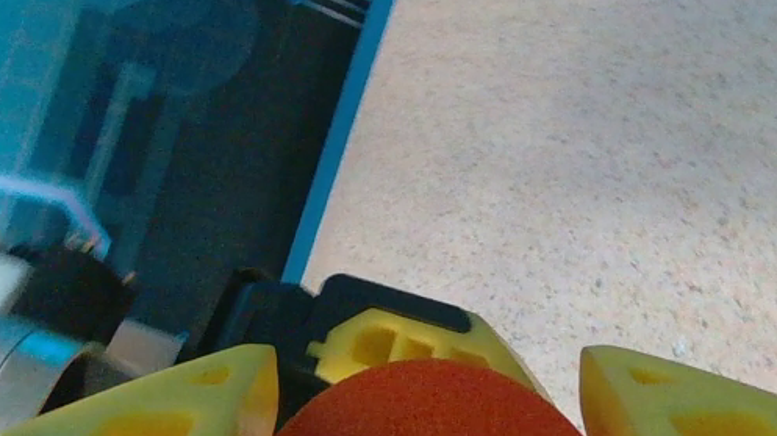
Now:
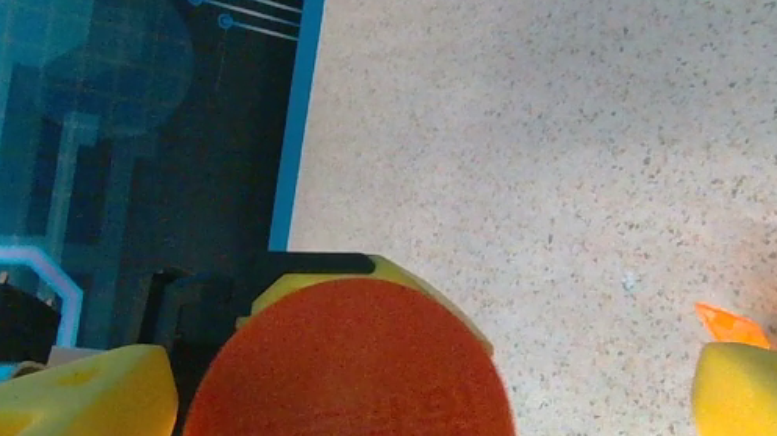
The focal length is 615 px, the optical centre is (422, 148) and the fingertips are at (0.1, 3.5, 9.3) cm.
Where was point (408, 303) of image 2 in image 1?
[531, 409]
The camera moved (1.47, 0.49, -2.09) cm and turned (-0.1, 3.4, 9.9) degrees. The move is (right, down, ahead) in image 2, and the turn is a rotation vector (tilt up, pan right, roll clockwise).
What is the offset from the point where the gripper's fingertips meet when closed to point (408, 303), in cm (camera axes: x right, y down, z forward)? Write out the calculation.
Match in image 1: (531, 409)
Lens distortion: small
With the camera's turn undone = (531, 409) rotated by (0.1, -3.4, -9.9) degrees = (536, 386)
Shift in x = 536 - 408 = 128 px
Pixels from centre = 536 - 422 = 114 px
Depth = (focal length · move right - pixels from centre · move ahead) / shift = (615 · 1.47 - 114 · (-2.09)) / 128 = (904.05 - (-238.26)) / 128 = 1142.31 / 128 = 8.9 cm
Right of the camera = (x - centre x) · depth / focal length = (408 - 422) · 8.9 / 615 = -0.2 cm
Down from the camera = (y - centre y) · depth / focal length = (303 - 148) · 8.9 / 615 = 2.2 cm
Offset = (right, down, depth) - fingertips = (-0.2, 2.2, 8.9) - (0.1, 3.5, 9.3) = (-0.3, -1.3, -0.4) cm
Between the fingers? maybe
